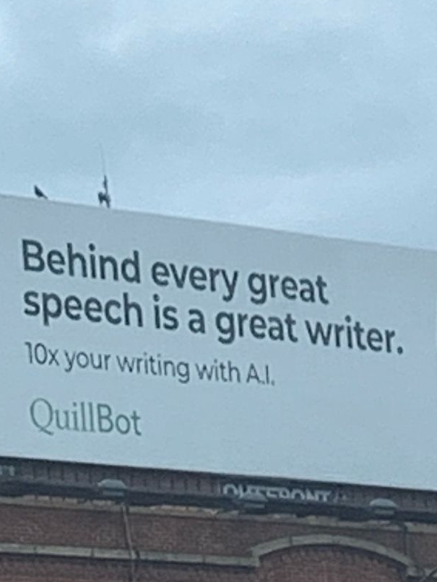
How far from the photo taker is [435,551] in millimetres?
48995

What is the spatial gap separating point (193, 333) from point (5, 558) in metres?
6.32

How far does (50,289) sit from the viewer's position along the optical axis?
153 ft

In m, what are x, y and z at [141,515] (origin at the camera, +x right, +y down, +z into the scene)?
(-1.22, 3.58, 45.52)

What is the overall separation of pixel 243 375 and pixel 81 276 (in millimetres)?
3420

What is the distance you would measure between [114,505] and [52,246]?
451cm

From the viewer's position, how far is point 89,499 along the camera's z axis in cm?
4545

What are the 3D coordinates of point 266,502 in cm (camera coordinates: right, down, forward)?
(79, 349, 4715)

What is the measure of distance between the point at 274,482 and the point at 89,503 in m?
4.44

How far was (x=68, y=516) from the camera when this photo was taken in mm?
44601

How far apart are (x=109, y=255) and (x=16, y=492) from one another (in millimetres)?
4669

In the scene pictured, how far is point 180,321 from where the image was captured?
158 feet

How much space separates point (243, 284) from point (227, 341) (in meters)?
1.14

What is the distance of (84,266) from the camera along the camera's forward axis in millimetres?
47165

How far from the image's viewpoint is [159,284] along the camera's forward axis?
4806cm

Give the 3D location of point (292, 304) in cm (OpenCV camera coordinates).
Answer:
(130, 23, 4984)

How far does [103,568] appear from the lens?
4473 cm

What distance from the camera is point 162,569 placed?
149ft
